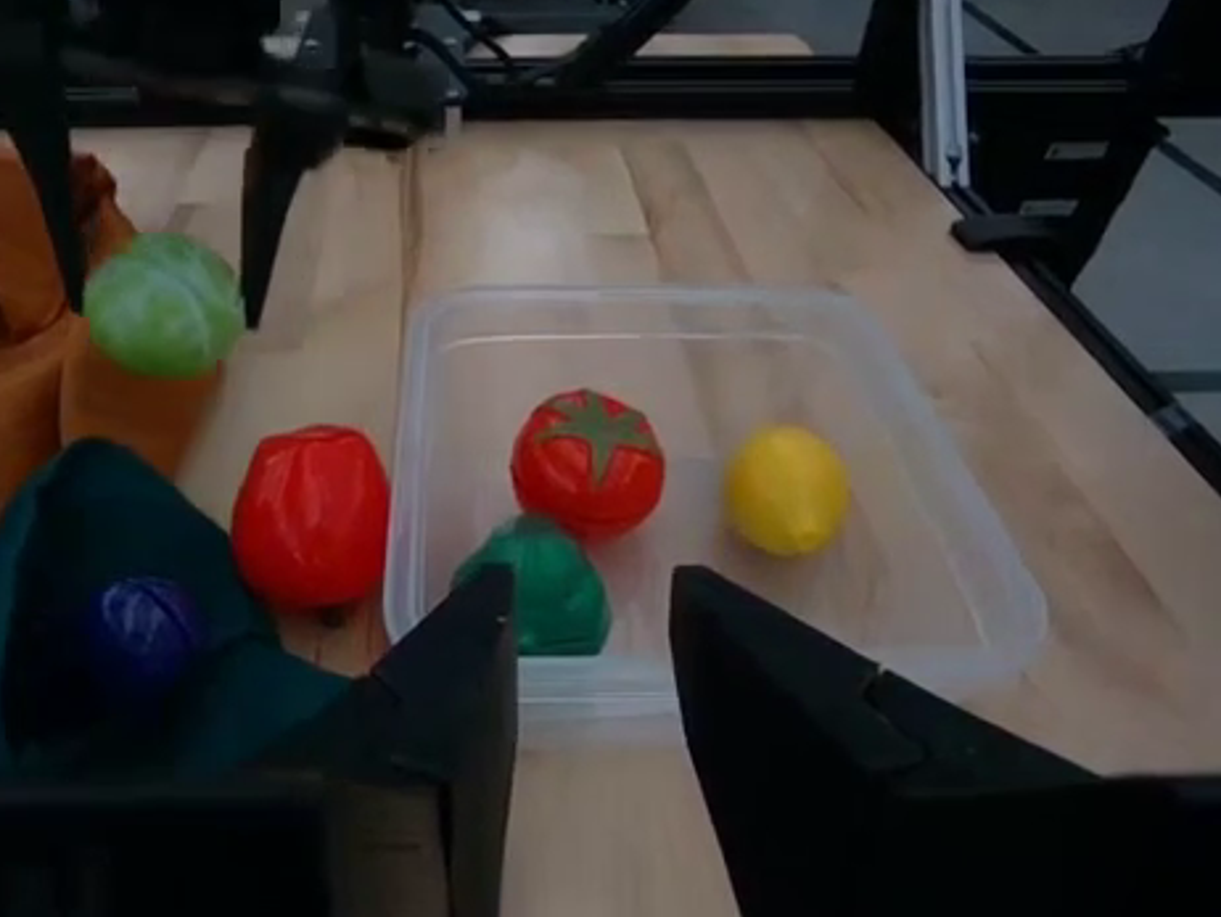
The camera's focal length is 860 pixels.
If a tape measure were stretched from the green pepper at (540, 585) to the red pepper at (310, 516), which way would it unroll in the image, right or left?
left
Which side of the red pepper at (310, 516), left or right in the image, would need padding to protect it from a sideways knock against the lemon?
right
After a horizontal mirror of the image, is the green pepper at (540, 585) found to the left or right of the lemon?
right
